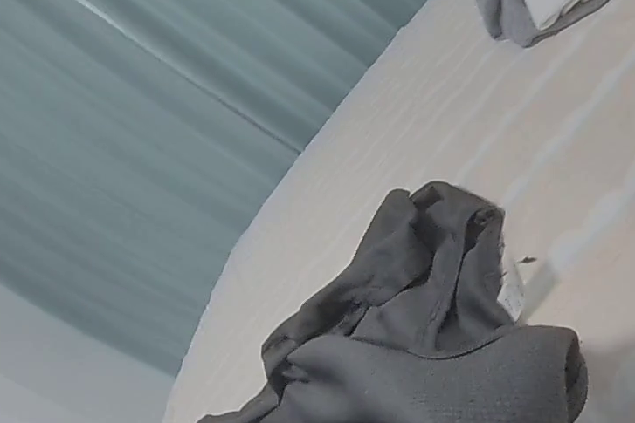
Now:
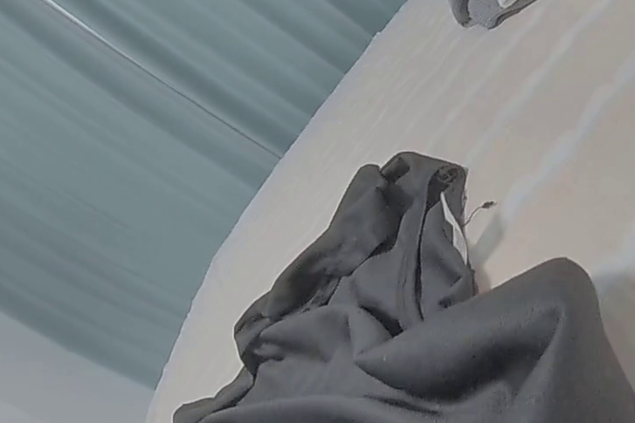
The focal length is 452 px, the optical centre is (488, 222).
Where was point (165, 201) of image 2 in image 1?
[184, 189]
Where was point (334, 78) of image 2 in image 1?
[354, 71]
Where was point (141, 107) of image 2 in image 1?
[160, 97]
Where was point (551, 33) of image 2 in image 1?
[592, 66]
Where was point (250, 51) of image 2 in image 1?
[270, 42]
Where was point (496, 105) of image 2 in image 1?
[534, 141]
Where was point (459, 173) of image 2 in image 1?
[497, 216]
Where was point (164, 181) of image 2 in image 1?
[183, 170]
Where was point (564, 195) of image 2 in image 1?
[611, 263]
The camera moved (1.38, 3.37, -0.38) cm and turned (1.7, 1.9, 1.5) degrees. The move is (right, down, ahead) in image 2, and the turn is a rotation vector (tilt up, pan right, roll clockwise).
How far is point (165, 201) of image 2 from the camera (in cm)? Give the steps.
Same point in image 1: (184, 189)
Lens distortion: too large to triangulate
Depth by eye ≈ 160.0 cm
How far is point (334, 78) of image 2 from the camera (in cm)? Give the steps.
Same point in image 1: (354, 71)
Lens distortion: too large to triangulate
Depth by eye ≈ 154.1 cm
